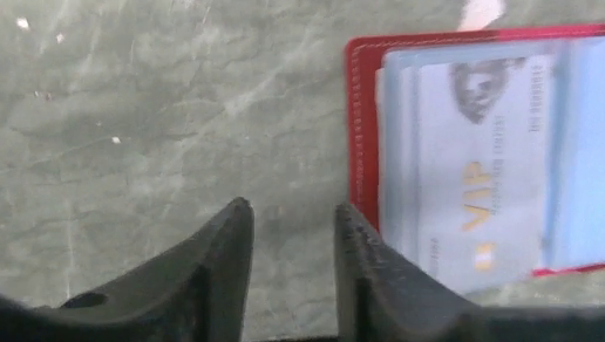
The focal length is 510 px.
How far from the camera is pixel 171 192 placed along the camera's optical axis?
0.177 metres

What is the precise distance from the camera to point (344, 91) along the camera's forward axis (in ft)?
0.589

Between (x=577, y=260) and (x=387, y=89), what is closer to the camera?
(x=387, y=89)

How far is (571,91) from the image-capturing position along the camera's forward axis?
0.609ft

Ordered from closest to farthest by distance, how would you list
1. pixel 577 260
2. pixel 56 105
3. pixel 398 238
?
pixel 56 105 < pixel 398 238 < pixel 577 260

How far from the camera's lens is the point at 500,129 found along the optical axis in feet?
0.595

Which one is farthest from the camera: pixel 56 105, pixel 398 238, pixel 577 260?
pixel 577 260

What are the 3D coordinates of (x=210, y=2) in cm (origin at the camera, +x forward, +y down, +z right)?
(16.3, -5.5, -3.0)

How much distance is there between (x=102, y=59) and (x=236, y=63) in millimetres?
42

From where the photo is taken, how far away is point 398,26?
177 mm

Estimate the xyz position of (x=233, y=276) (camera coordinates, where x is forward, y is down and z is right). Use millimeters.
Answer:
(110, 23, -15)

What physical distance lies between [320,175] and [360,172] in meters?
0.015

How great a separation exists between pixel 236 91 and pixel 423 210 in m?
0.078

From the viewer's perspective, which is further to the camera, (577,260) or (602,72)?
(577,260)

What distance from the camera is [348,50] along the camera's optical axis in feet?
0.575

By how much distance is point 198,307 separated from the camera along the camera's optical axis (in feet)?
0.258

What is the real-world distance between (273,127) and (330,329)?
86 mm

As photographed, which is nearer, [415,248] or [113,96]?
[113,96]

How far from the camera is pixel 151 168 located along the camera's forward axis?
0.570 feet

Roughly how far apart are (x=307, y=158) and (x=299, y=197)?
1.5cm

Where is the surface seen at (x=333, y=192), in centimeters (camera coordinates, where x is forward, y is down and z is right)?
(18.9, 0.8, 1.2)

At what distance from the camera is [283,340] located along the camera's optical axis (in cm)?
20.3
